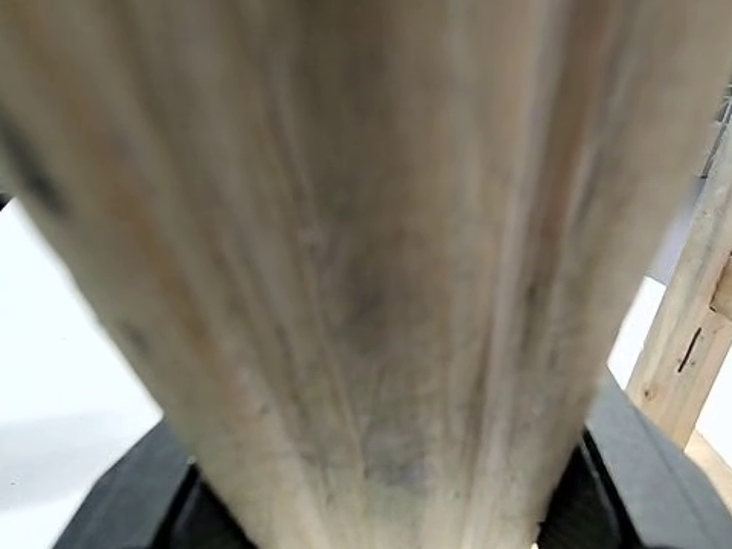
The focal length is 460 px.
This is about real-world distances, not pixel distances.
**Question:** how far away is the spot at pixel <714, 331> from the spot at pixel <81, 453>
**Answer:** 33.7 cm

**Question:** What's the depth of the spot at pixel <531, 532> in this frame?
**Answer:** 6.8 cm

**Question:** From where this photo was taken, how far away is the spot at pixel <116, 424>?
**Answer:** 27.8 cm

